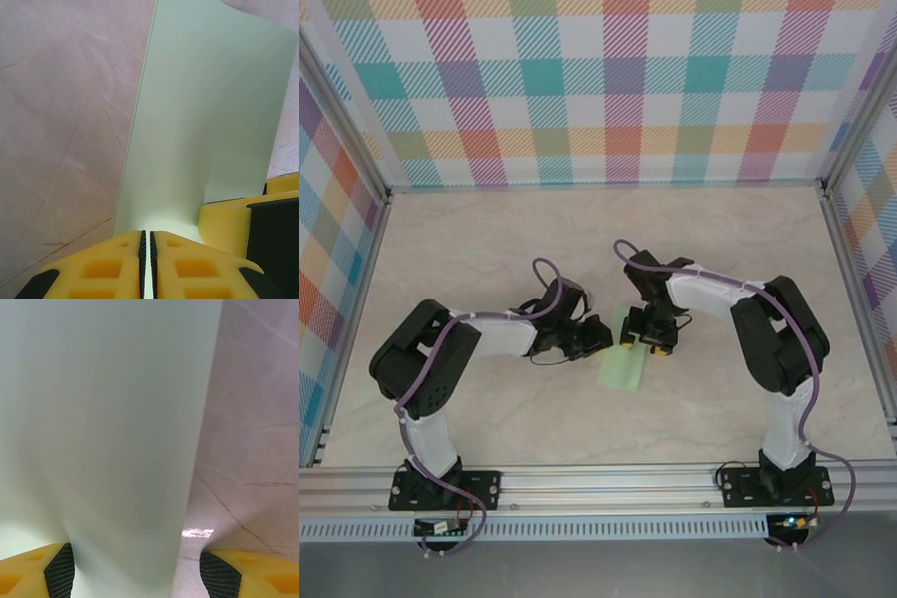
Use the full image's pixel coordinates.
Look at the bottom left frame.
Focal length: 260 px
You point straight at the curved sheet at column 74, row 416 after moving 1.8 cm left and 5.2 cm up.
